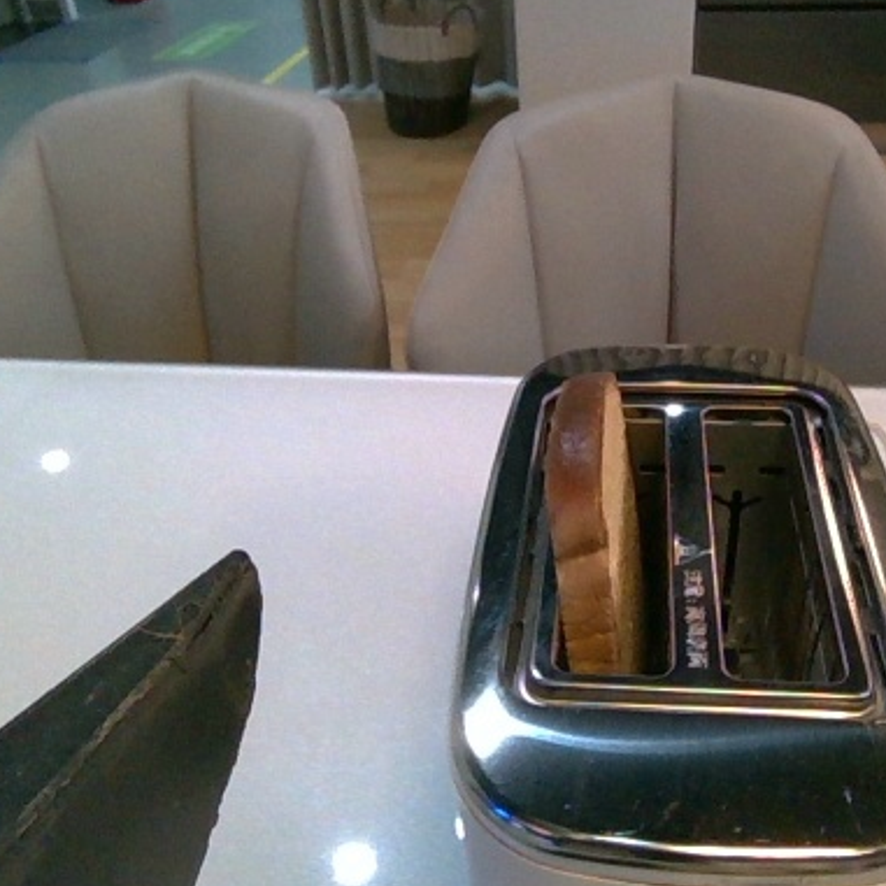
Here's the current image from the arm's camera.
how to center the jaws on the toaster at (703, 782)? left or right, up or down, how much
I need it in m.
right 0.030m / down 0.148m
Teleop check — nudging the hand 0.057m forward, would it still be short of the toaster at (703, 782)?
yes
